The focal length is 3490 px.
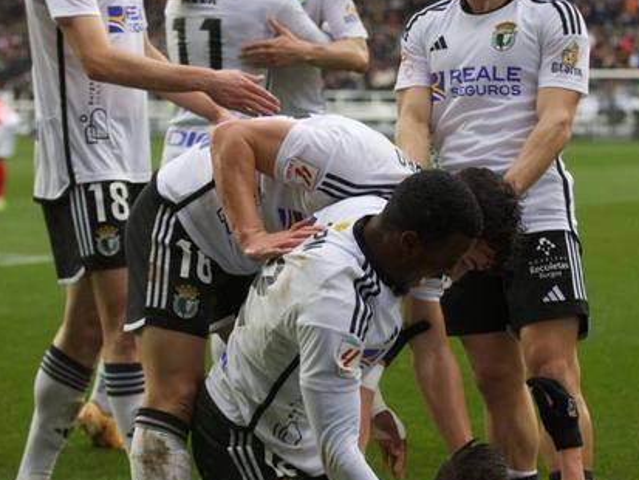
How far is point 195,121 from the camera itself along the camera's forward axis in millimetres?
14995

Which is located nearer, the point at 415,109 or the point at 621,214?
the point at 415,109

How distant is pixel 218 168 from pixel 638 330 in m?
13.7

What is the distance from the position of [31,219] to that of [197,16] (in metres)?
28.6

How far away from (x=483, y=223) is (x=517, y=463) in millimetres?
3660

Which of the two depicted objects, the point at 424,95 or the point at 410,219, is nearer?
the point at 410,219

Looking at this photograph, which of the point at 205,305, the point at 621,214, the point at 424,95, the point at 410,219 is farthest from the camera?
the point at 621,214

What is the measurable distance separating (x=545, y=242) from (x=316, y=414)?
12.2 feet

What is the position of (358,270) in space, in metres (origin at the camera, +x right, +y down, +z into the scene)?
(0.10, 0.08, 9.23)

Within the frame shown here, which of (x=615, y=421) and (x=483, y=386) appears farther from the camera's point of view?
(x=615, y=421)

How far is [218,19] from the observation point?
48.3 ft

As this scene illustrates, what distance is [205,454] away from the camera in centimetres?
1061

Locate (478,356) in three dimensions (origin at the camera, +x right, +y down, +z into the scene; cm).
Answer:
(60, 44, 1310)

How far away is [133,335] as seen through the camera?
41.0ft

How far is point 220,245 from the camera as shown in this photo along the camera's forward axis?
11.1 metres

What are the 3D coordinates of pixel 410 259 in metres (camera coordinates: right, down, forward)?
(0.24, 0.05, 9.19)

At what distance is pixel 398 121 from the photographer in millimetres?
13401

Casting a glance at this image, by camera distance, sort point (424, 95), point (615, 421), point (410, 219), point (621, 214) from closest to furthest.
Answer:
point (410, 219) → point (424, 95) → point (615, 421) → point (621, 214)

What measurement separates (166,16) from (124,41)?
2.10 metres

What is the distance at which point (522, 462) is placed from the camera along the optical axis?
509 inches

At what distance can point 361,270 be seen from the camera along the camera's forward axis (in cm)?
923

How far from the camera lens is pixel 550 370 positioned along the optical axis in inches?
491

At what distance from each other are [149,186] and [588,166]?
5534 centimetres
